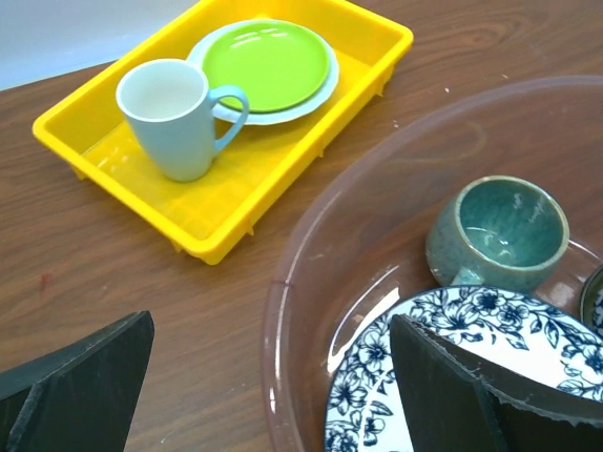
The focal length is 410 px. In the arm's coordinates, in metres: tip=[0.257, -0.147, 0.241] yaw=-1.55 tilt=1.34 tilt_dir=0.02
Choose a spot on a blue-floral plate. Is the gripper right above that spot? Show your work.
Blue-floral plate: at (515, 330)
Where the gripper would land: (278, 371)
Offset right in the image ≈ 0.173 m
Offset up in the image ≈ 0.044 m
Image right, in the arm's axes = (cos(yaw), sin(yaw)) = (cos(-1.55), sin(-1.55)) = (0.021, -1.000)
Image up, in the arm's axes = (-sin(yaw), cos(yaw)) = (1.000, 0.021)
Move = offset right · image right + offset up · image up = 0.173 · (0.021, -1.000) + 0.044 · (1.000, 0.021) = (0.048, -0.172) m
New position = tip + move = (0.257, -0.147) + (0.048, -0.172) = (0.305, -0.319) m
Distance to move = √(0.048² + (-0.172)²) = 0.179 m
Lined up (within 0.02 m)? 0.179 ≥ 0.02, so no
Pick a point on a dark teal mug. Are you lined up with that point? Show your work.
Dark teal mug: at (499, 235)
Where the gripper would land: (278, 371)
Offset right in the image ≈ 0.214 m
Offset up in the image ≈ 0.160 m
Image right, in the arm's axes = (cos(yaw), sin(yaw)) = (cos(-1.55), sin(-1.55)) = (0.021, -1.000)
Image up, in the arm's axes = (-sin(yaw), cos(yaw)) = (1.000, 0.021)
Move = offset right · image right + offset up · image up = 0.214 · (0.021, -1.000) + 0.160 · (1.000, 0.021) = (0.164, -0.211) m
New position = tip + move = (0.257, -0.147) + (0.164, -0.211) = (0.421, -0.358) m
Distance to move = √(0.164² + (-0.211)²) = 0.267 m
Lined up (within 0.02 m)? 0.267 ≥ 0.02, so no
